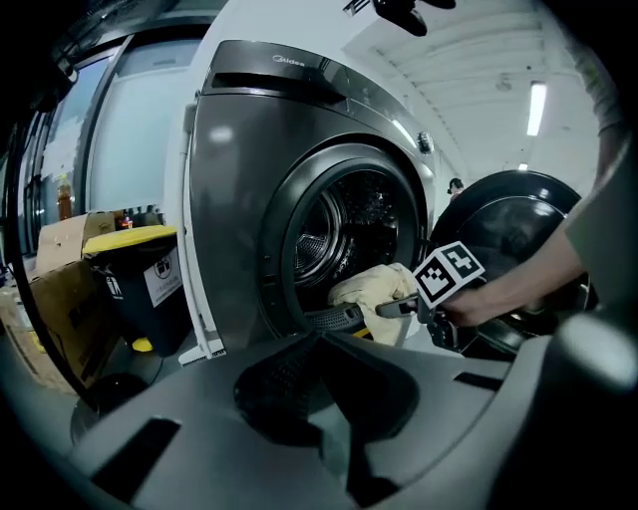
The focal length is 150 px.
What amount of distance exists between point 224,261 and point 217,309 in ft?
0.215

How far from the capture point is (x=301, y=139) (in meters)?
0.157

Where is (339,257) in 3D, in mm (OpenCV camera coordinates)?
(115, 4, 769)

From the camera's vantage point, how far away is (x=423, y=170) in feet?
0.994

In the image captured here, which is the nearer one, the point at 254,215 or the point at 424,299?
the point at 254,215

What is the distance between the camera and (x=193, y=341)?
56.6 centimetres

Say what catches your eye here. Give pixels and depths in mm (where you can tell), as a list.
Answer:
- cream checked cloth [375,288]: 344 mm
- yellow lid [132,238]

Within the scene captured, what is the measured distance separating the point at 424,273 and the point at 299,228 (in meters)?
0.200

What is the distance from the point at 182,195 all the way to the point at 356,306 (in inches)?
20.54

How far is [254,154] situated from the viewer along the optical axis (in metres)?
0.142

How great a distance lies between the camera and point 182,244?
11.96 inches

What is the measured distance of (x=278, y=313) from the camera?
0.712ft

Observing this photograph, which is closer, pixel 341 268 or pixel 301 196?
pixel 301 196

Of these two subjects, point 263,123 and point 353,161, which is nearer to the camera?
point 263,123

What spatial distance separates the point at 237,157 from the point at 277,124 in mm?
63

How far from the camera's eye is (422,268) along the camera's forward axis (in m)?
0.207

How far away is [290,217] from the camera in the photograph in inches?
7.49

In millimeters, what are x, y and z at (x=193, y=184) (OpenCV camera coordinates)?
(-130, -76, 124)
